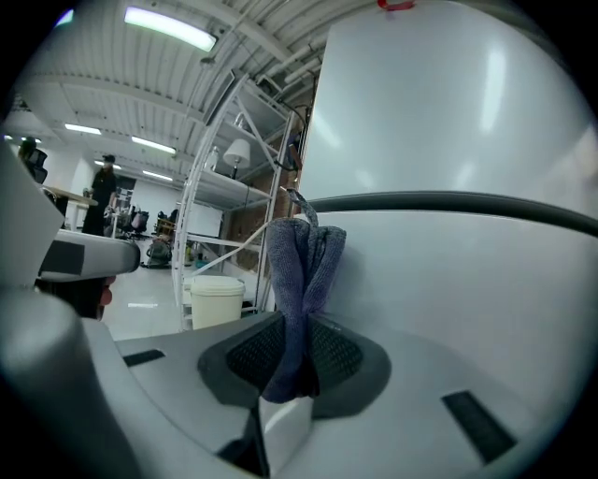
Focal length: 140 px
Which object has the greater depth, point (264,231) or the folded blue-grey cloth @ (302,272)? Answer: Point (264,231)
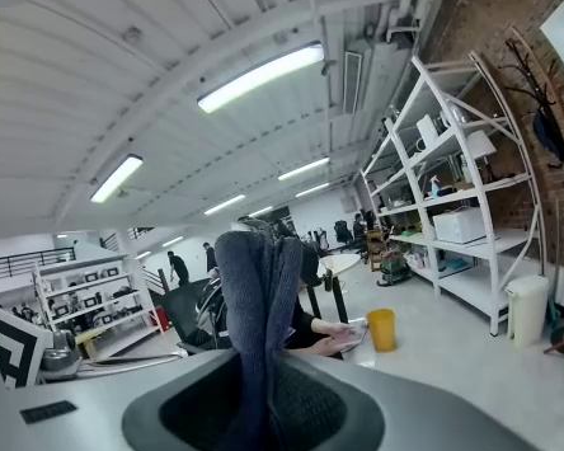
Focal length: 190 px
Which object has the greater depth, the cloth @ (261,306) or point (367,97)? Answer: Point (367,97)
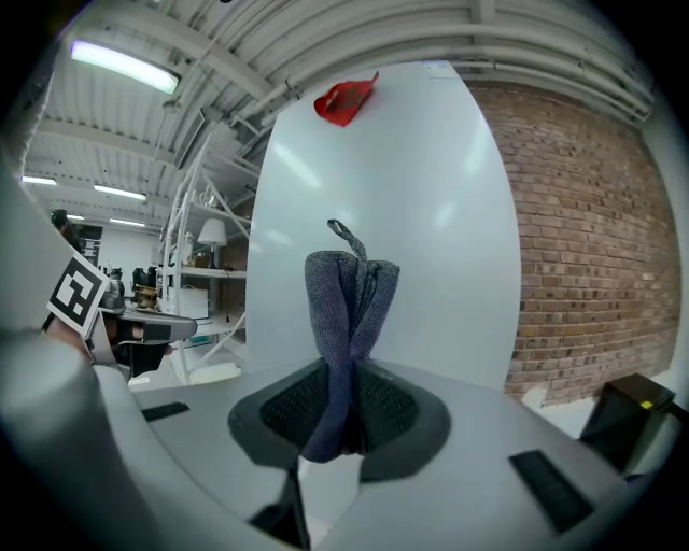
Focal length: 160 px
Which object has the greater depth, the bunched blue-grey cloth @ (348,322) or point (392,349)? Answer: Point (392,349)
